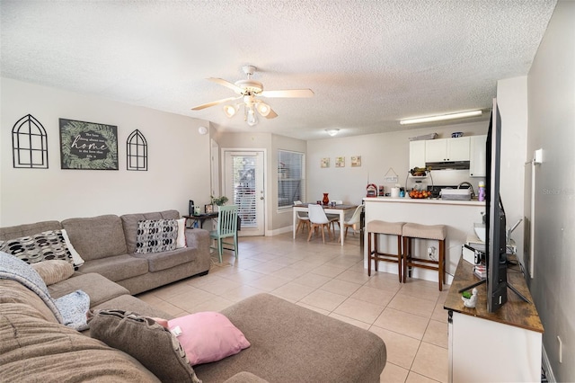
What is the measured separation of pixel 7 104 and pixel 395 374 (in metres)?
4.58

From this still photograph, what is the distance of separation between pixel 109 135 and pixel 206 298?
265 centimetres

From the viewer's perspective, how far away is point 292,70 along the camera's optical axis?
2.73 meters

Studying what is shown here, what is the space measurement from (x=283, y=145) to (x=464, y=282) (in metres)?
5.43

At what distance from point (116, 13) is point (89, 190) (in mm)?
2593

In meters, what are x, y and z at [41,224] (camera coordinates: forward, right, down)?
(2.76, -2.60, 0.35)

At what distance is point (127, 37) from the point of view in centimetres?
209

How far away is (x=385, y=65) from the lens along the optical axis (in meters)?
2.62

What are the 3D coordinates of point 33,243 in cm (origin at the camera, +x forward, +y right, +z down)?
(251, -244, 50)

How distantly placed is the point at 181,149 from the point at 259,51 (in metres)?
2.82

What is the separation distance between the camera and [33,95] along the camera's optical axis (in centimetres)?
305

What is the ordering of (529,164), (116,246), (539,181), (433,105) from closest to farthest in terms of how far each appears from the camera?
(539,181) < (529,164) < (116,246) < (433,105)

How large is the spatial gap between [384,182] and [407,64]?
4.10 metres

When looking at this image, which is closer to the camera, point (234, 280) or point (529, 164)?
point (529, 164)

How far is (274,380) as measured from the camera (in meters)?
1.12

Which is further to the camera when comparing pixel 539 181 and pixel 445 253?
pixel 445 253

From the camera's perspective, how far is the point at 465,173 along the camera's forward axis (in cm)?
527

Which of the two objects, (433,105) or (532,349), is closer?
(532,349)

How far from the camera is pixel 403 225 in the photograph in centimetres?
345

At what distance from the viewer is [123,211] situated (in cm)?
384

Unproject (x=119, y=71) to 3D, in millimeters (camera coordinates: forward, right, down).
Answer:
(2725, -1749, -1252)

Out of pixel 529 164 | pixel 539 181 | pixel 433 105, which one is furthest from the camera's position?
pixel 433 105

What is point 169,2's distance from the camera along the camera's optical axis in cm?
168
